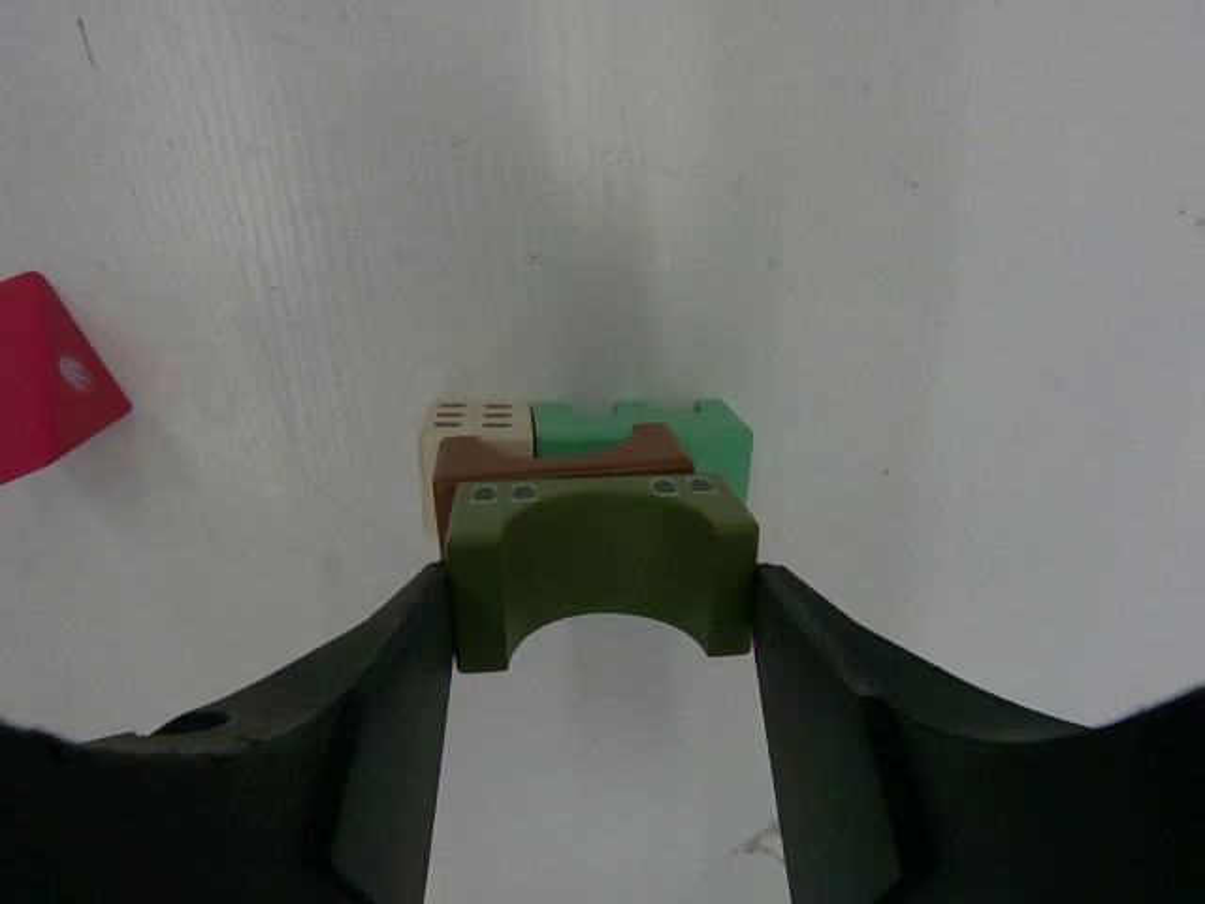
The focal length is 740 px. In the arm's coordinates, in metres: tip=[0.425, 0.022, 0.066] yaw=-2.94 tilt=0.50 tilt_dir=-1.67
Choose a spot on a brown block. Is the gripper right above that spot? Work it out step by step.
Brown block: at (650, 451)
Where the gripper would land: (608, 546)
Error right in the picture ≈ 0.015 m
Error up in the picture ≈ 0.008 m
Picture right, in the arm's axes = (cos(yaw), sin(yaw)) = (cos(-2.94), sin(-2.94)) = (-0.980, -0.200)
Picture up, in the arm's axes = (-sin(yaw), cos(yaw)) = (0.200, -0.980)
Move = error right × picture right + error up × picture up = 0.015 × (-0.980, -0.200) + 0.008 × (0.200, -0.980) = (-0.013, -0.011) m
New position = tip + move = (0.425, 0.022) + (-0.013, -0.011) = (0.412, 0.011) m
Length of the move = √((-0.013)² + (-0.011)²) = 0.017 m
Lined up (within 0.02 m)? 0.017 < 0.02, so yes
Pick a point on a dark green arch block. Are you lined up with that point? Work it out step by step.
Dark green arch block: at (541, 554)
Where the gripper would land: (608, 546)
Error right in the picture ≈ -0.013 m
Error up in the picture ≈ 0.000 m
Picture right, in the arm's axes = (cos(yaw), sin(yaw)) = (cos(-2.94), sin(-2.94)) = (-0.980, -0.200)
Picture up, in the arm's axes = (-sin(yaw), cos(yaw)) = (0.200, -0.980)
Move = error right × picture right + error up × picture up = -0.013 × (-0.980, -0.200) + 0.000 × (0.200, -0.980) = (0.013, 0.003) m
New position = tip + move = (0.425, 0.022) + (0.013, 0.003) = (0.438, 0.025) m
Length of the move = √(0.013² + 0.003²) = 0.013 m
Lined up (within 0.02 m)? 0.013 < 0.02, so yes
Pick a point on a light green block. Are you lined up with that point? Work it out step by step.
Light green block: at (708, 428)
Where the gripper would land: (608, 546)
Error right in the picture ≈ 0.036 m
Error up in the picture ≈ 0.004 m
Picture right, in the arm's axes = (cos(yaw), sin(yaw)) = (cos(-2.94), sin(-2.94)) = (-0.980, -0.200)
Picture up, in the arm's axes = (-sin(yaw), cos(yaw)) = (0.200, -0.980)
Move = error right × picture right + error up × picture up = 0.036 × (-0.980, -0.200) + 0.004 × (0.200, -0.980) = (-0.034, -0.011) m
New position = tip + move = (0.425, 0.022) + (-0.034, -0.011) = (0.391, 0.011) m
Length of the move = √((-0.034)² + (-0.011)²) = 0.036 m
Lined up (within 0.02 m)? 0.036 ≥ 0.02, so no
